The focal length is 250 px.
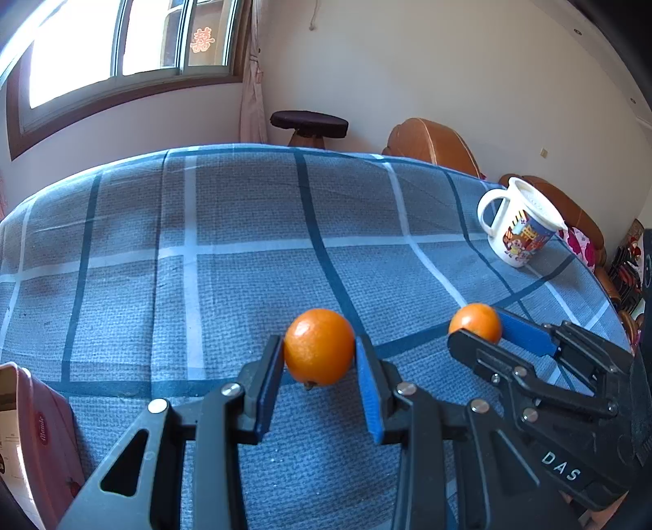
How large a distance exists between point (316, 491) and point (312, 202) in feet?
0.72

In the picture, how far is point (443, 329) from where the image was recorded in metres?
0.17

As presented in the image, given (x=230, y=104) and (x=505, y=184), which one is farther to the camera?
(x=505, y=184)

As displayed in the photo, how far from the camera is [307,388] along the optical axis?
0.385ft

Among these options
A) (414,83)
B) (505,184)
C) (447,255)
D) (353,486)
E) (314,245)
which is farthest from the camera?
(505,184)

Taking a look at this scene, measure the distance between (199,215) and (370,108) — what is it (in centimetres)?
224.0

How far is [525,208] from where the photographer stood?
0.21 m

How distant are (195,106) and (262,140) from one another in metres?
0.85

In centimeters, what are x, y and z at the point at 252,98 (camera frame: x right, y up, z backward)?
(-55.5, 152.1, -164.4)

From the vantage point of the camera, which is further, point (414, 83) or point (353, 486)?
point (414, 83)

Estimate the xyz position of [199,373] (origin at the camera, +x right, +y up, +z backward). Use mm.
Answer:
(-67, -53, -122)

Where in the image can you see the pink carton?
[36, 440]

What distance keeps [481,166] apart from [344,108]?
1.43 metres

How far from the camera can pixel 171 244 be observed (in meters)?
0.17

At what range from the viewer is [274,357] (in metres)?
0.10

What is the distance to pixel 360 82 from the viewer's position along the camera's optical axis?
1638mm

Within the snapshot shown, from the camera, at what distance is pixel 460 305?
0.630 ft

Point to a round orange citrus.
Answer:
[319,346]

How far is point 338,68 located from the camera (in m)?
1.58

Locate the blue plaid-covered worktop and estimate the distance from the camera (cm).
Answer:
(244,244), 18.9 cm
